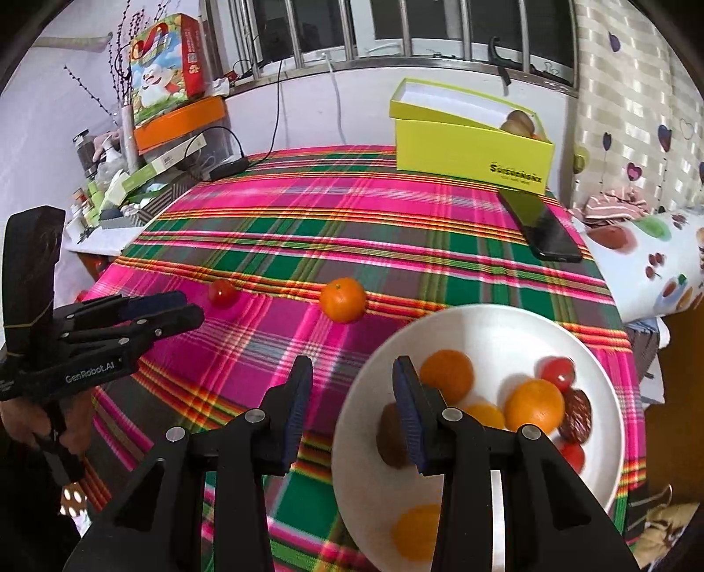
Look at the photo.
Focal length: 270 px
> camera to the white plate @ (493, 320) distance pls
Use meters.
0.18 meters.
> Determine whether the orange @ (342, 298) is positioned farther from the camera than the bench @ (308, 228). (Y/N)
N.
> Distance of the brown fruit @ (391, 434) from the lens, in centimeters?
13 centimeters.
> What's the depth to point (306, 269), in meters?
0.27 meters.
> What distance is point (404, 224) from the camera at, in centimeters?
31 centimeters.
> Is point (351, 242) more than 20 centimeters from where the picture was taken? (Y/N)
Y.
